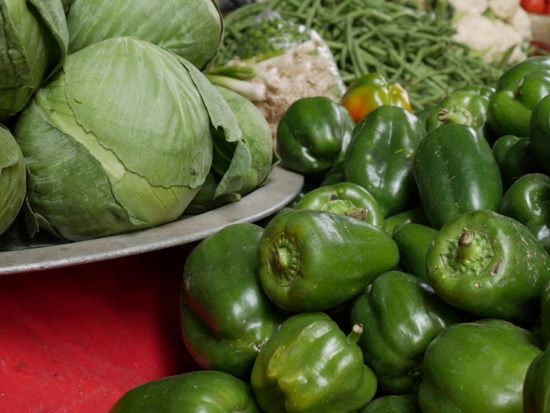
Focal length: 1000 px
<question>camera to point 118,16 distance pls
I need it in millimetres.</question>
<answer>860 mm</answer>
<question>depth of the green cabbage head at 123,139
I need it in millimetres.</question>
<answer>804 mm</answer>
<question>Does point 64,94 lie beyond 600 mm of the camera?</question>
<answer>yes</answer>
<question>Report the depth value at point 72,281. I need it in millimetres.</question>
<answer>798 mm</answer>
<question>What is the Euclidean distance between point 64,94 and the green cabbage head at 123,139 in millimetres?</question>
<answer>60 mm</answer>
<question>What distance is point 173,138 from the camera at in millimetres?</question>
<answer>814 mm</answer>
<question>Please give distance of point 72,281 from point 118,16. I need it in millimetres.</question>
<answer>229 mm</answer>
